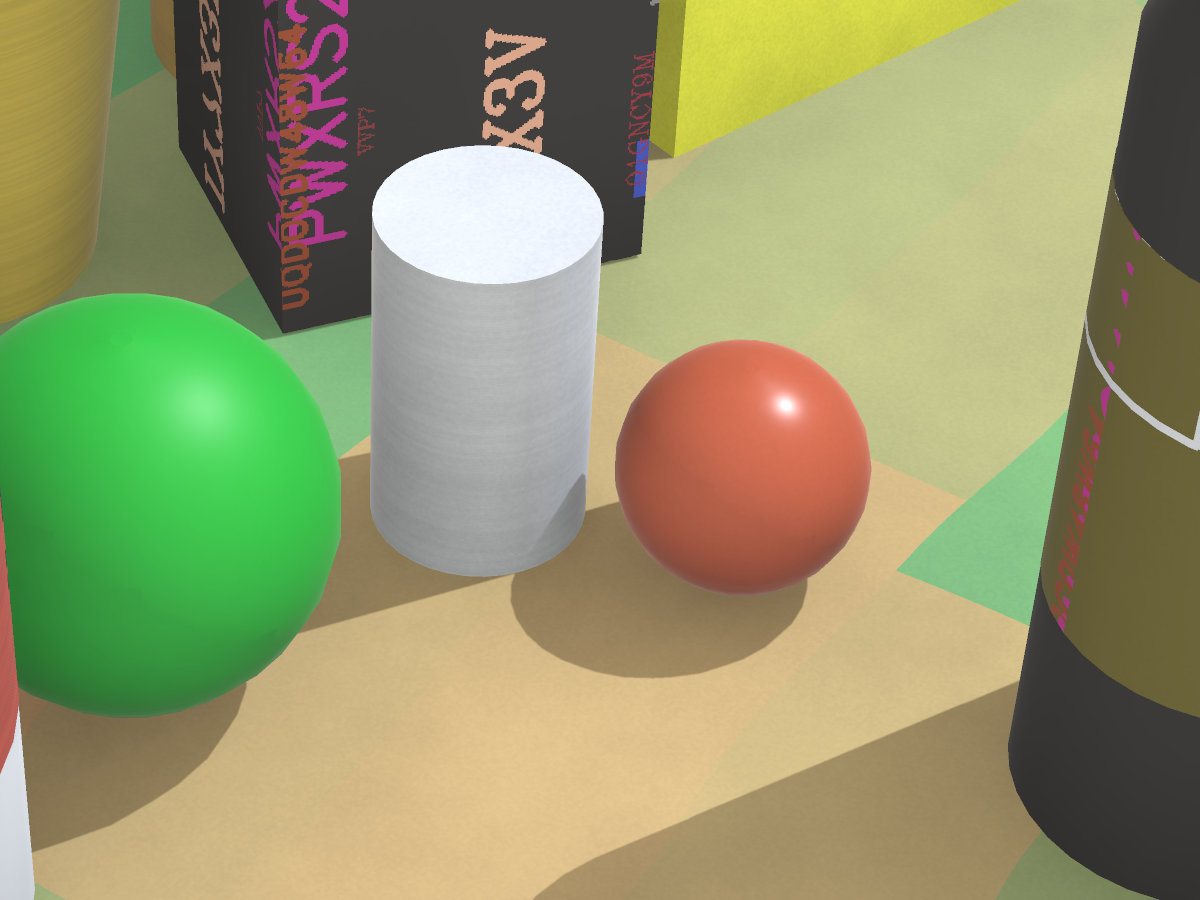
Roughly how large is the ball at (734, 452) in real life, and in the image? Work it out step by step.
Actual size: about 4.2 cm
Edges: (685, 353), (799, 582)
Apparent size = sqrt((799 - 685)^2 + (582 - 353)^2) = 256 px
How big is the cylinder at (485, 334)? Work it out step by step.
Actual size: about 7.3 cm
Edges: (483, 576), (488, 146)
Apparent size = sqrt((488 - 483)^2 + (576 - 146)^2) = 430 px
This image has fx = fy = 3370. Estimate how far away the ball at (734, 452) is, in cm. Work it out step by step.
Distance from the camera = focal length * actual size / apparent size = 3370 * 4.2 / 256 = 55.3 cm
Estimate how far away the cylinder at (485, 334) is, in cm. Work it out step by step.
Distance from the camera = focal length * actual size / apparent size = 3370 * 7.3 / 430 = 57.2 cm
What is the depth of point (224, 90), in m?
0.617
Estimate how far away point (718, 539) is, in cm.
54.6
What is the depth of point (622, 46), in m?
0.607
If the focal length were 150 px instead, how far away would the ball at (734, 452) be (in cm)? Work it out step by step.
Distance from the camera = focal length * actual size / apparent size = 150 * 4.2 / 256 = 2.5 cm
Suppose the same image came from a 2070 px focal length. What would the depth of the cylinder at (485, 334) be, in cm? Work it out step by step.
Distance from the camera = focal length * actual size / apparent size = 2070 * 7.3 / 430 = 35.1 cm
